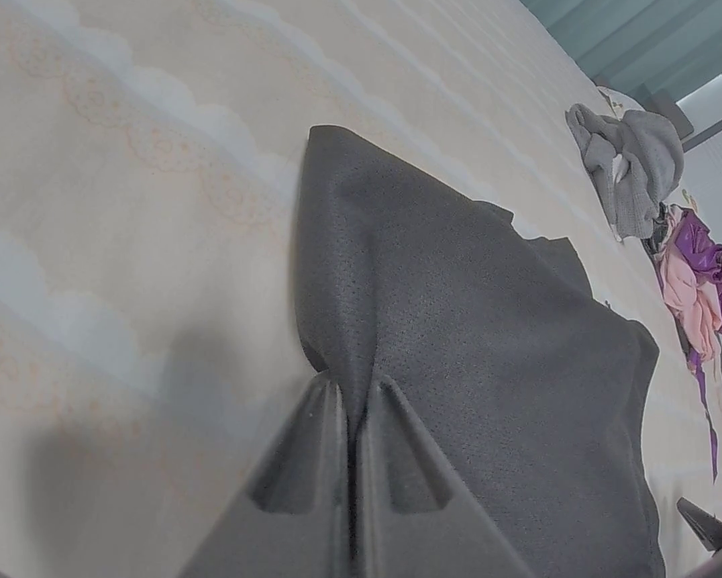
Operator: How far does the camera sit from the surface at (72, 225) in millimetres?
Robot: 74
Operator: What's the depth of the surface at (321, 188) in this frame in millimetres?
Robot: 113
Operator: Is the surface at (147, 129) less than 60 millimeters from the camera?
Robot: no
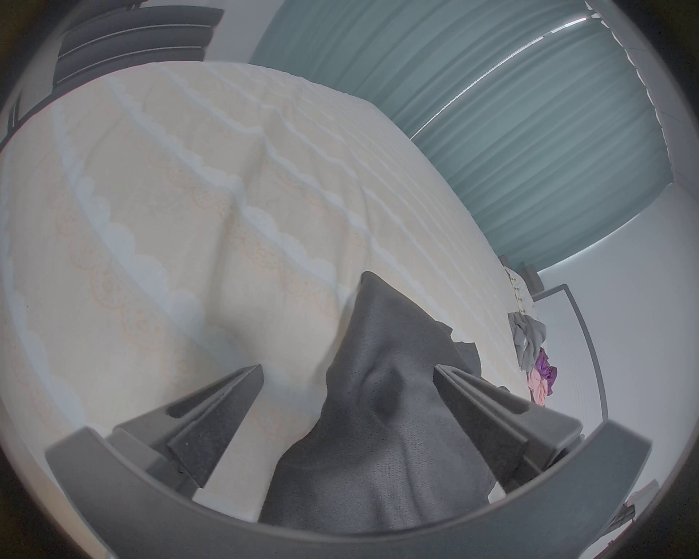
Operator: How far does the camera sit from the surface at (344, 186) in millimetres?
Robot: 200
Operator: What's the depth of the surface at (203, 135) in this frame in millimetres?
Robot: 104
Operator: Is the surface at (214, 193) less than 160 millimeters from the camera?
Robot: yes
